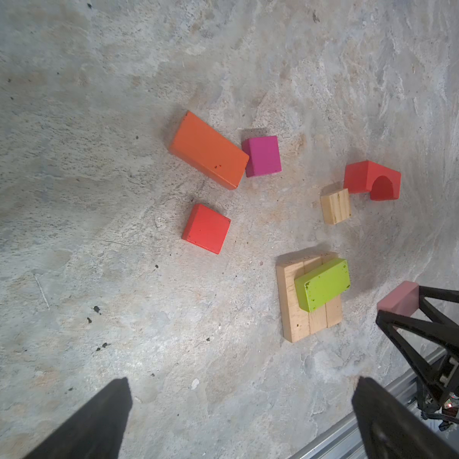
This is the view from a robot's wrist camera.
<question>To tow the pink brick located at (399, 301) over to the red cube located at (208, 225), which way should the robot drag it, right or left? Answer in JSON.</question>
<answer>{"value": "left"}</answer>
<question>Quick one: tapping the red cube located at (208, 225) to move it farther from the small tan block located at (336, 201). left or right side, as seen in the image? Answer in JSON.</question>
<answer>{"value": "right"}</answer>
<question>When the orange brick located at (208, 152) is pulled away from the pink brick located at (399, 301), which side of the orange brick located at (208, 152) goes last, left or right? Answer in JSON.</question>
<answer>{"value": "right"}</answer>
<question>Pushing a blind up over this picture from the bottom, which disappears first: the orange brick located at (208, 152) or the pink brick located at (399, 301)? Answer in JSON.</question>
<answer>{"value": "the pink brick"}</answer>
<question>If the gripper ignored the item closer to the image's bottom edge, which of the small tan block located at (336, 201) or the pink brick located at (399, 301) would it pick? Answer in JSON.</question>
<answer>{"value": "the small tan block"}</answer>
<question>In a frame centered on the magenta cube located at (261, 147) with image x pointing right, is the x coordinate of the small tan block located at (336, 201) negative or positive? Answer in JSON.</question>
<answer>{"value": "positive"}</answer>
